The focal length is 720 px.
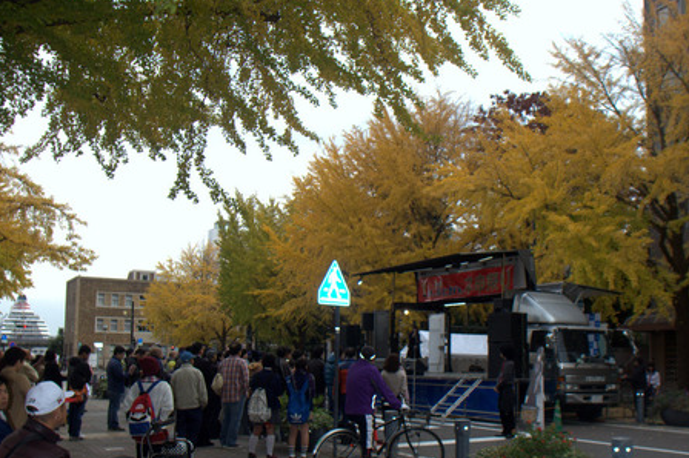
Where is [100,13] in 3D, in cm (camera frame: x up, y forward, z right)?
(174, 602, -197)

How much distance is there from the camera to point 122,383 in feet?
52.1

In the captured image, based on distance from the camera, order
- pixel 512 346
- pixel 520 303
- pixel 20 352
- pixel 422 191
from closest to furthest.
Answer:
pixel 20 352 < pixel 512 346 < pixel 520 303 < pixel 422 191

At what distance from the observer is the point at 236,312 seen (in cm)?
3727

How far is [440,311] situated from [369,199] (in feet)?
14.6

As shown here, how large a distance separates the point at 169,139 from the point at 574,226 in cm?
1366

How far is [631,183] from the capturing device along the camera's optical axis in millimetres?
20857

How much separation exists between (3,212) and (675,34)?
18.7 m

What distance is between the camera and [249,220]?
8737 mm

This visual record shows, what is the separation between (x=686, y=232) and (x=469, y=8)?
883 inches

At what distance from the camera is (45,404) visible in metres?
3.71

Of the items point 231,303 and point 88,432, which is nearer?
point 88,432

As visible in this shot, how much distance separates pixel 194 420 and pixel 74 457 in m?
2.18

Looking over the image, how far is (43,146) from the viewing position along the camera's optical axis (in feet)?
27.8

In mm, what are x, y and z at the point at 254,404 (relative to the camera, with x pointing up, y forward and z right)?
(-2681, 10921, -1367)

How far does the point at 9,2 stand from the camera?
565cm

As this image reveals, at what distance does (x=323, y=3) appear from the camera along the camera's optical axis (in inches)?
269

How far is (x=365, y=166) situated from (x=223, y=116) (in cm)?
1696

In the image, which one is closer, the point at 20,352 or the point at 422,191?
the point at 20,352

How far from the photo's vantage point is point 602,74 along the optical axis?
71.5ft

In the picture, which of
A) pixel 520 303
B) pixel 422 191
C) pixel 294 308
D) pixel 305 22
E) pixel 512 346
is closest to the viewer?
pixel 305 22

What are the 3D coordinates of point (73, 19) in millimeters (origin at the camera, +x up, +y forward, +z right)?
(1692, 6031, -2192)
